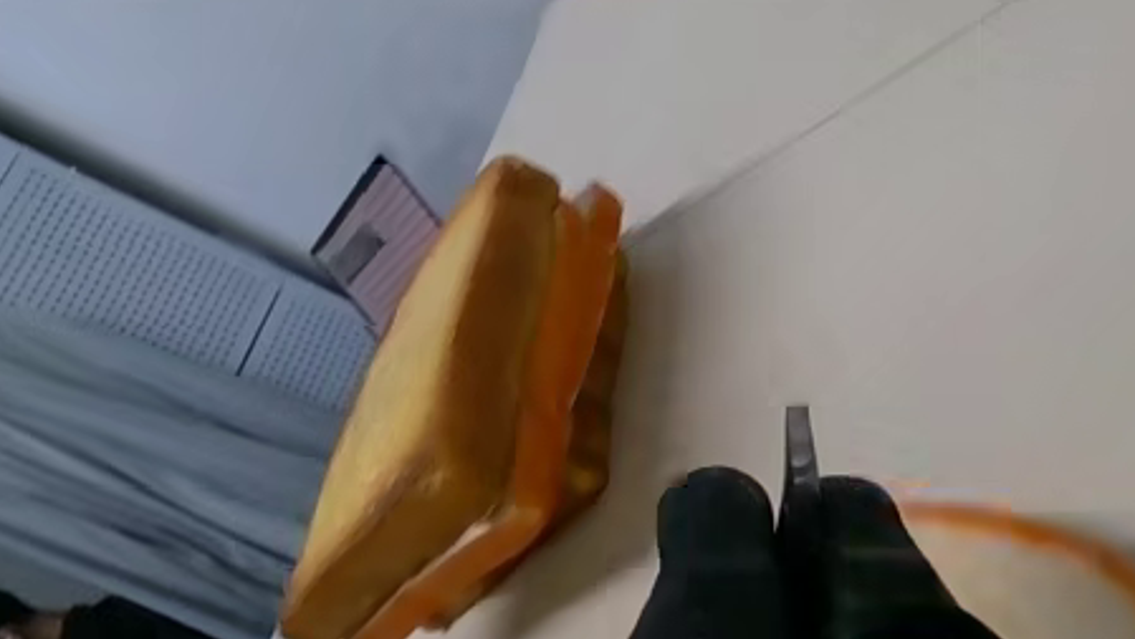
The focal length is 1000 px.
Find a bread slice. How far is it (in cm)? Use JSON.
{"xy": [420, 460], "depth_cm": 23.0}
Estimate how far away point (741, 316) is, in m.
0.259
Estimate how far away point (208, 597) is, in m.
1.365
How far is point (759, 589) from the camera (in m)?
0.073
